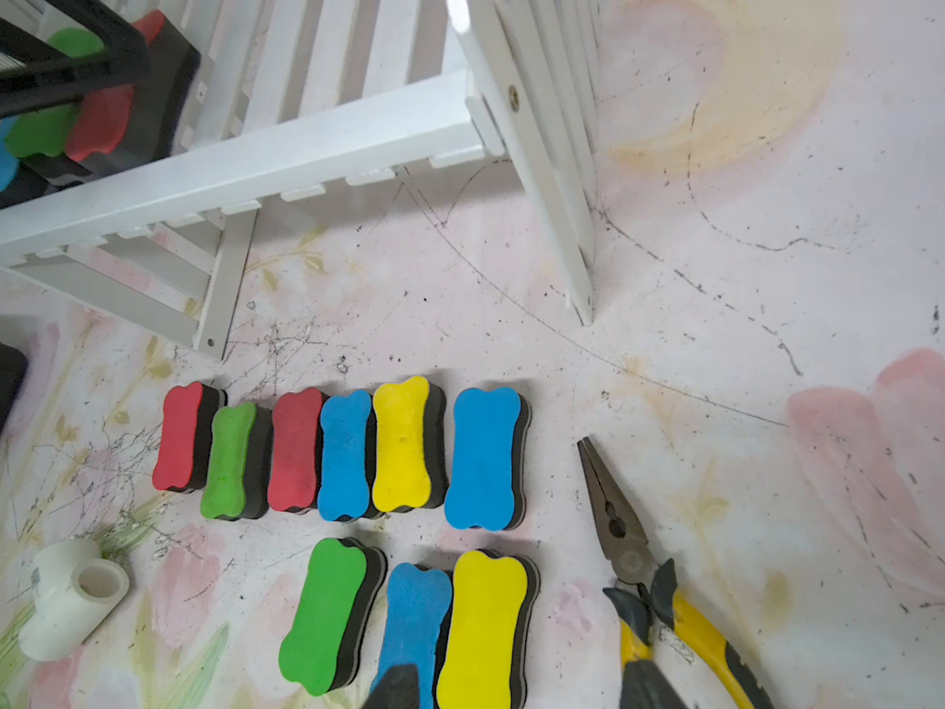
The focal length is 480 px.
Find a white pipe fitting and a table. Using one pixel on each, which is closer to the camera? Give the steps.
White pipe fitting: pixel (68, 595), depth ≈ 30.6 cm
Table: pixel (908, 220), depth ≈ 22.5 cm
Compare the depths: 22.5 < 30.6
Closer: table
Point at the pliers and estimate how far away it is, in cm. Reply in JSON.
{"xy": [708, 649], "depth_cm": 19.7}
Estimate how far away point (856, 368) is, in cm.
21.7
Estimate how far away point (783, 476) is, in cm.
21.6
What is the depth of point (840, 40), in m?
0.259
